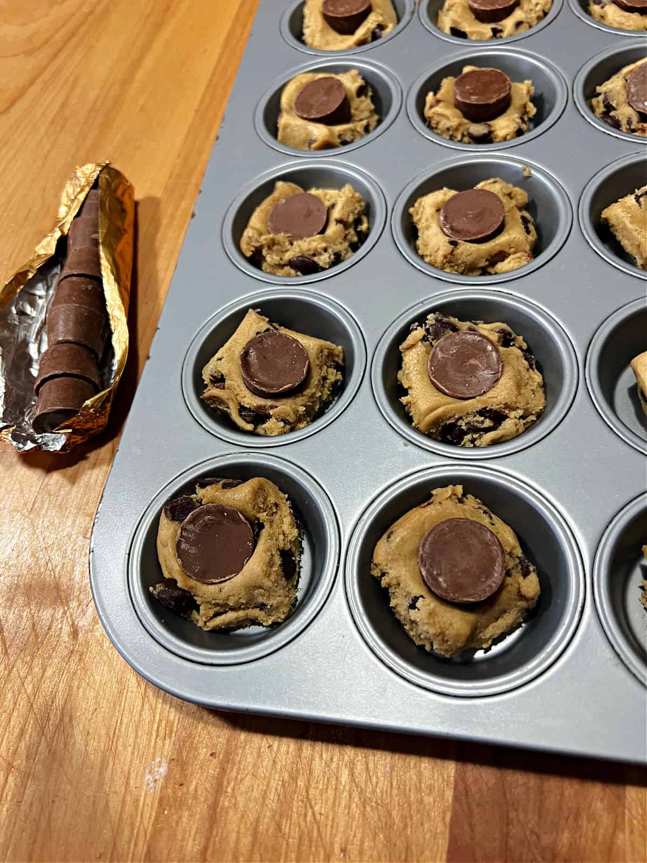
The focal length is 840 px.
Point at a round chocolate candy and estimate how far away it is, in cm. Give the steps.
Pixel: (461, 561)
Edges: (422, 537), (500, 585)
Size in the image = sqrt((500 - 422)**2 + (585 - 537)**2) = 92 px
Actual size ~ 2.0 cm
Depth = focal length * actual size / size in the image = 840 * 2.0 / 92 = 18.3 cm
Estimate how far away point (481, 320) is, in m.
0.225
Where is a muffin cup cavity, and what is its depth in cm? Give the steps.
Pixel: (513, 645)
Edges: (348, 559), (580, 608)
Size in the image = sqrt((580 - 348)**2 + (608 - 559)**2) = 237 px
Actual size ~ 5.4 cm
Depth = focal length * actual size / size in the image = 840 * 5.4 / 237 = 19.1 cm
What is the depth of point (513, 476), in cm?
19.6
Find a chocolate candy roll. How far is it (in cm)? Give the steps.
Pixel: (67, 365)
Edges: (39, 367), (96, 364)
Size in the image = sqrt((96 - 39)**2 + (367 - 364)**2) = 57 px
Actual size ~ 1.6 cm
Depth = focal length * actual size / size in the image = 840 * 1.6 / 57 = 23.6 cm
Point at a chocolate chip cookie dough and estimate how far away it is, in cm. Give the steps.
Pixel: (455, 573)
Edges: (405, 513), (504, 634)
Size in the image = sqrt((504 - 405)**2 + (634 - 513)**2) = 156 px
Actual size ~ 3.5 cm
Depth = focal length * actual size / size in the image = 840 * 3.5 / 156 = 18.8 cm
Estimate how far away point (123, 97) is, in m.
0.319
